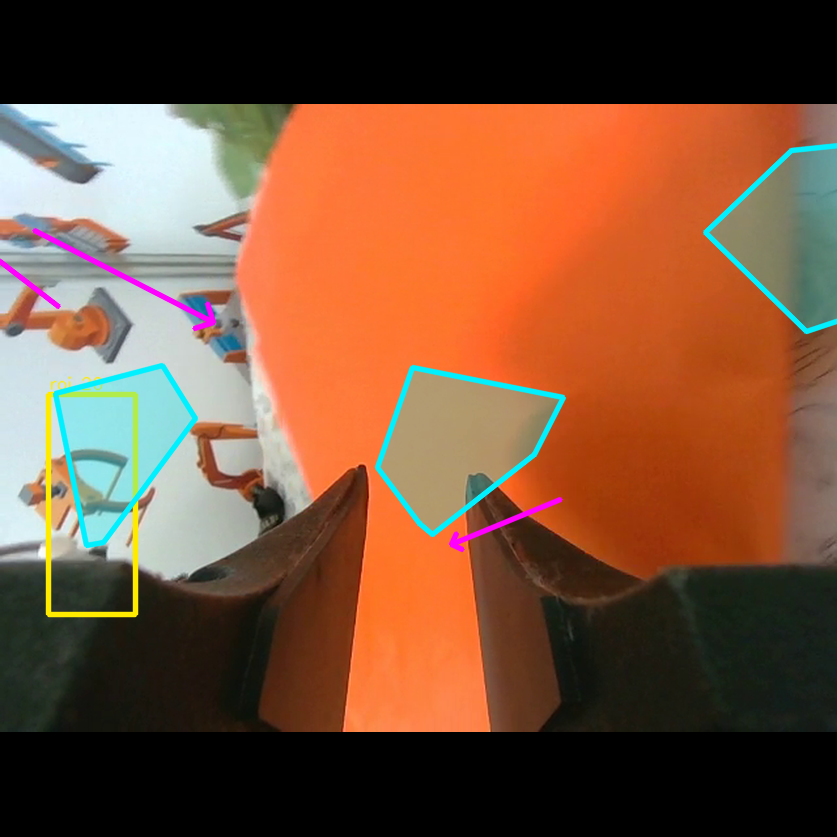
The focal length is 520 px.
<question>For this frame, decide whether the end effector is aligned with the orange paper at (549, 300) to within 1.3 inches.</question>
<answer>no</answer>
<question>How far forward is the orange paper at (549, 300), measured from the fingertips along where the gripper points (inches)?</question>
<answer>about 1.9 inches</answer>
